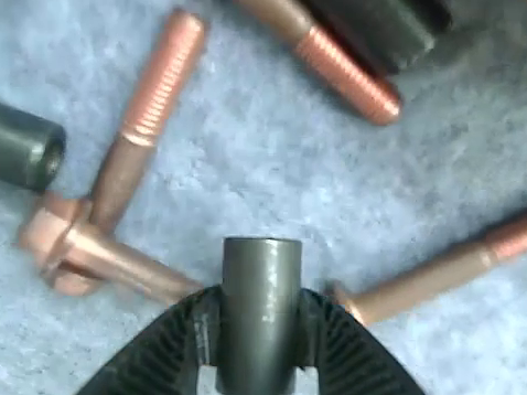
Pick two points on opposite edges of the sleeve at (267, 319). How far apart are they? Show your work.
Physical span ≈ 1.7 cm
Opposite edges: (223, 317), (297, 321)
Span in the image = √((297 − 223)² + (321 − 317)²) = 74 px
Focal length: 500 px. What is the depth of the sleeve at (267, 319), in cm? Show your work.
Depth = focal length × physical span / span in the image = 500 × 1.7 / 74 = 11.5 cm
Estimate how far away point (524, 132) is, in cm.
12.0
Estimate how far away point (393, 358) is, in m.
0.098
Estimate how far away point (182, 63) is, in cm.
10.8
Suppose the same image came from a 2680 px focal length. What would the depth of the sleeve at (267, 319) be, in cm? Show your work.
Depth = focal length × physical span / span in the image = 2680 × 1.7 / 74 = 61.6 cm
